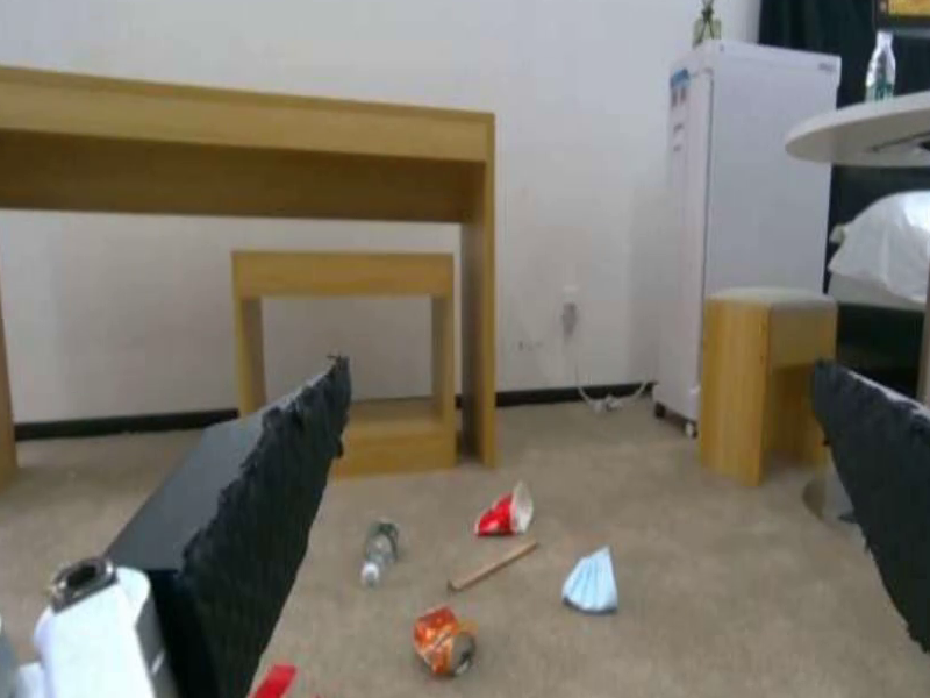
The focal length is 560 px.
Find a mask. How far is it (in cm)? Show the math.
Location: (591, 579)
Opposite edges: (563, 584), (615, 579)
Apparent size = √((615 − 563)² + (584 − 579)²) = 52 px
True size ≈ 9.5 cm
Depth = focal length × true size ÷ apparent size = 560 × 9.5 ÷ 52 = 102.3 cm
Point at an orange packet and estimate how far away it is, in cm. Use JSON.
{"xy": [445, 640], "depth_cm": 83.8}
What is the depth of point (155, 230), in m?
1.827
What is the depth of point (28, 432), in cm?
175.8
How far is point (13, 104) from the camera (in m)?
1.194
